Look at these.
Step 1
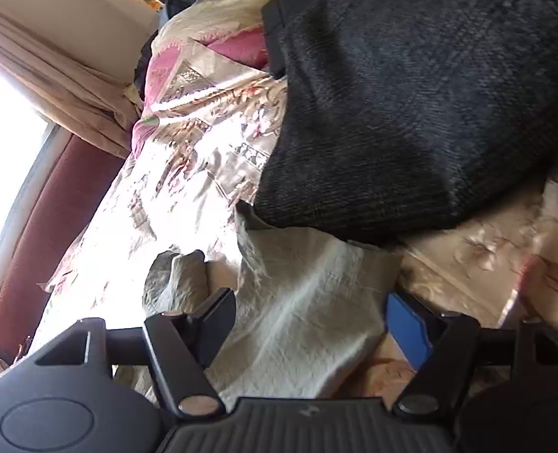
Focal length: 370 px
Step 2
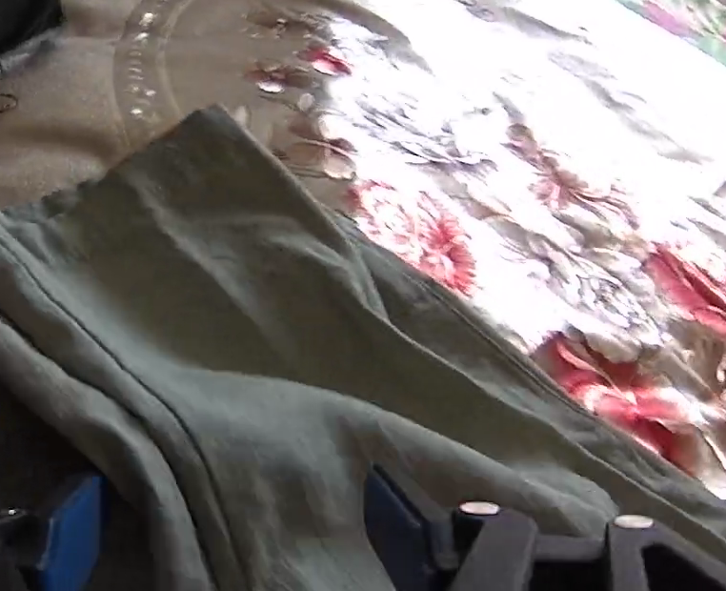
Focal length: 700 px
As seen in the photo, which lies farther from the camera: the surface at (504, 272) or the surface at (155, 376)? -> The surface at (504, 272)
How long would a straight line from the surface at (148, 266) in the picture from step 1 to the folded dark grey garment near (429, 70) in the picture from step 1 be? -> 48.5 cm
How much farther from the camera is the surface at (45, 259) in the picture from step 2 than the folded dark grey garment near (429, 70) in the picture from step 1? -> 5.0 cm
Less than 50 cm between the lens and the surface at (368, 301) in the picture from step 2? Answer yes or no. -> Yes
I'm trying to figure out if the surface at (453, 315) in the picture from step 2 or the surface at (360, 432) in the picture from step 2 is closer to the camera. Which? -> The surface at (360, 432) in the picture from step 2
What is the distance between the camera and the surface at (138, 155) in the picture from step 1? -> 82.7 cm
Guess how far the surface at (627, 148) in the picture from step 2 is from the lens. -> 49.6 cm
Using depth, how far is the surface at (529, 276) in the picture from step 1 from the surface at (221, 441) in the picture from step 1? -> 10.5 cm
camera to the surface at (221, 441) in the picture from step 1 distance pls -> 5.0 cm
